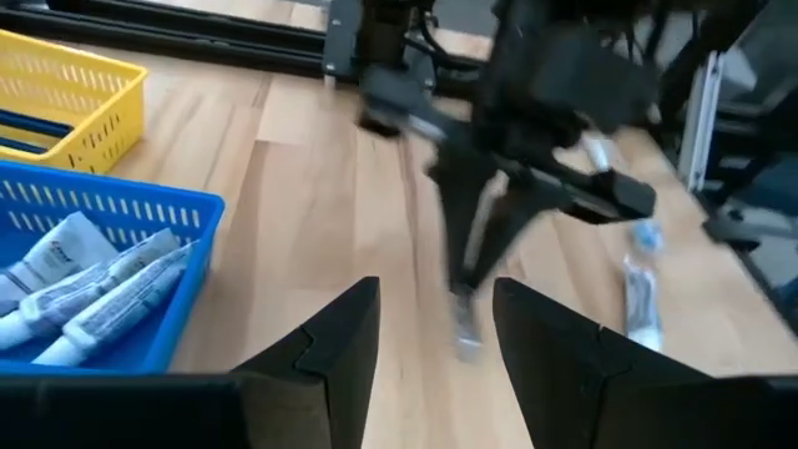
Does the blue bin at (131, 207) lie left or right of the jaws?
(A) left
(B) right
Answer: (A)
Estimate the left/right move needed to align the gripper with the white cap at (62, 354).
(A) right 0.184 metres
(B) left 0.184 metres
Answer: (B)
Give the along-axis distance from the fingertip plane to the blue bin.
(A) 0.087 metres
(B) 0.138 metres
(C) 0.220 metres
Answer: (B)
Which way, up or down in the wrist camera picture, should the jaws move so they point straight at the white cap at (62, 354)?
(A) down
(B) up
Answer: (A)
